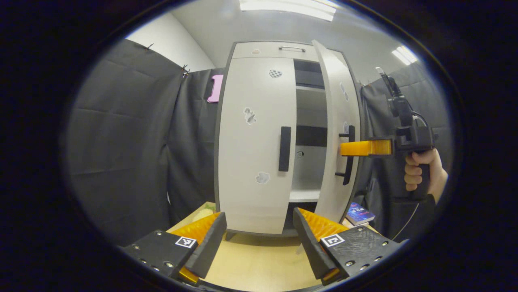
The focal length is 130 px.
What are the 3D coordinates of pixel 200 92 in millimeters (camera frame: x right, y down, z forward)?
(-495, -533, 926)

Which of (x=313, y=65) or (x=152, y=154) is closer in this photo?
(x=313, y=65)

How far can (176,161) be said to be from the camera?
0.882 m

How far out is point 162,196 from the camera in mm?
728

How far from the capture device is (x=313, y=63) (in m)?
0.393

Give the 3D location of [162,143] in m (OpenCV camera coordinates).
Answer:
(-0.754, -0.042, 0.813)

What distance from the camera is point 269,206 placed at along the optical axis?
0.420 metres

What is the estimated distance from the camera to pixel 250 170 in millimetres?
419

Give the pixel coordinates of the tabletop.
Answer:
(259, 264)

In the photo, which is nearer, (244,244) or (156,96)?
(244,244)

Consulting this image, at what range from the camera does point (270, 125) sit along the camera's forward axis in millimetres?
408

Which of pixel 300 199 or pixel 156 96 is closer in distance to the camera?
pixel 300 199

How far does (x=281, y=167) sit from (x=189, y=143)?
0.800 m

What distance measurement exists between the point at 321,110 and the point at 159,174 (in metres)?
1.208

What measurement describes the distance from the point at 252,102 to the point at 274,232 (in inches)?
22.81

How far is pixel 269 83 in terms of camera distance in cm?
40.2

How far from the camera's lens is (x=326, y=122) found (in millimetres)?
660

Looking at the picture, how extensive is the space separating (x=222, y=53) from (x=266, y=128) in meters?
2.474
